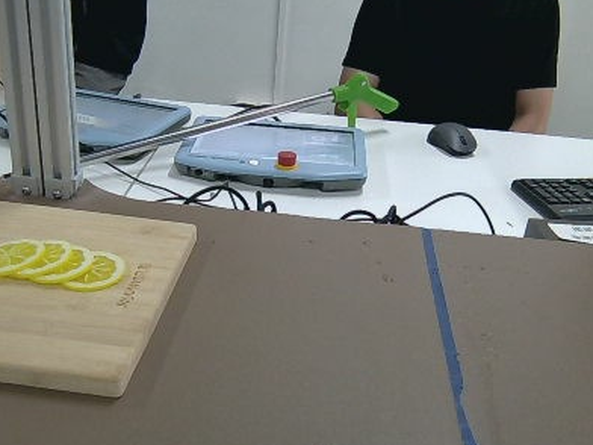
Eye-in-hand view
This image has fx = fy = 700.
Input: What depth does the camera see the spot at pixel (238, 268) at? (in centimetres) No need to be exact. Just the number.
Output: 64
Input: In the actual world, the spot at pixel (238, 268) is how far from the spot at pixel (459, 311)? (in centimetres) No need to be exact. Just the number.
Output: 20
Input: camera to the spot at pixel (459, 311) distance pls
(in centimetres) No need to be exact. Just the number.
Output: 61
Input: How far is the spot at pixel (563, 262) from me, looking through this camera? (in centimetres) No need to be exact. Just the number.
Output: 71
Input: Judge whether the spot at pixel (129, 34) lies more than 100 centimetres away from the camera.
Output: yes
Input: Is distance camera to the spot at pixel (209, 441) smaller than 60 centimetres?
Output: yes
